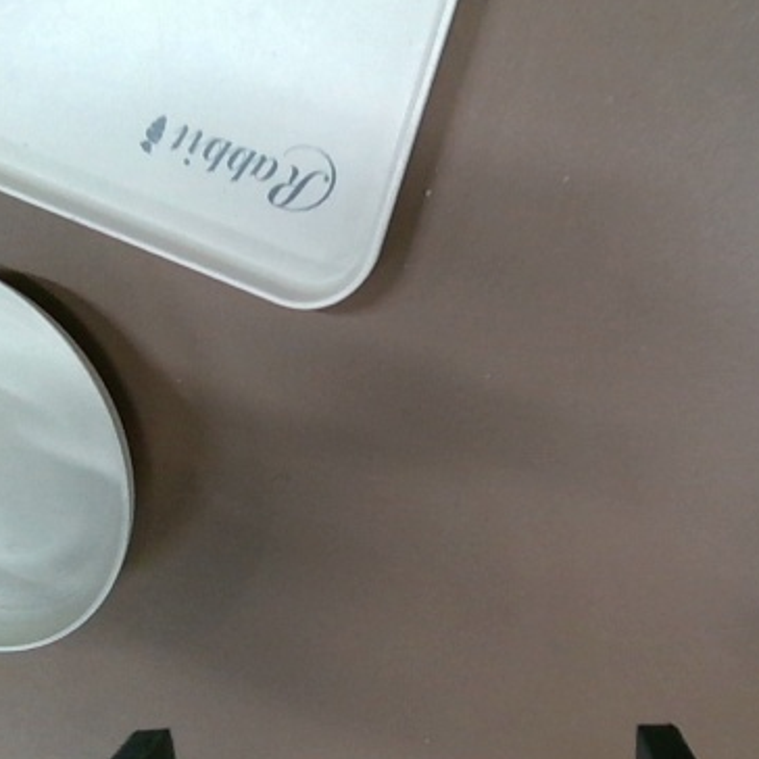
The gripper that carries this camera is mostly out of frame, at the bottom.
Estimate the left/right move needed to align the gripper with the tray at (211, 103). Roughly is fine.
3 inches to the left.
Up or down from the gripper's aim in the wrist cam: how far to the tray at (211, 103)? Roughly is fine.
7 inches up.
